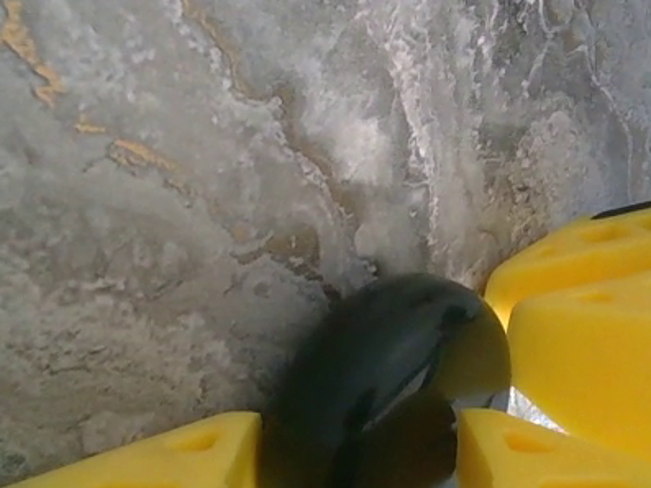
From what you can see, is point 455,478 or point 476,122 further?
point 476,122

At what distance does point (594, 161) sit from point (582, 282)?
0.046m

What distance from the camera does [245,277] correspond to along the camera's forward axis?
0.295ft

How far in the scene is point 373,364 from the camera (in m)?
0.082

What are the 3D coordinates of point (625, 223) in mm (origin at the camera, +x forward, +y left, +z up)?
(136, -64, 4)

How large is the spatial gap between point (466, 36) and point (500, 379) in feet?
0.189

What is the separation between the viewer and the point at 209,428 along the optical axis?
0.270ft

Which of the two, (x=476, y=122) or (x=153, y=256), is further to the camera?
(x=476, y=122)

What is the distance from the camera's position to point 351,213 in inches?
3.98

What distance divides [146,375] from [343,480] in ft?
0.091

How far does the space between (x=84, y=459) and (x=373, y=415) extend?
1.40 inches

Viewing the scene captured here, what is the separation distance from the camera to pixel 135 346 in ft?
0.265

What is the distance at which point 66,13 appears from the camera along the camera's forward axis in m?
0.064

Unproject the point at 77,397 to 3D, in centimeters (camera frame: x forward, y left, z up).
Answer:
(7.8, 2.9, -1.8)

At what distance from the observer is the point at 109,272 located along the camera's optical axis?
7.6cm

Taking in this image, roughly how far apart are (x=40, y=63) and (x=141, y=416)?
4.6cm

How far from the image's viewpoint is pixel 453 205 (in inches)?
4.68

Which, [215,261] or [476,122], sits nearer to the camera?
[215,261]

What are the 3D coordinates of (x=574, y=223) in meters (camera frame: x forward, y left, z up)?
(0.148, -0.058, 0.005)

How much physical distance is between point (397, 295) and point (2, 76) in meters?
0.055

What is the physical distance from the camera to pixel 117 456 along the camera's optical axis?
75 mm
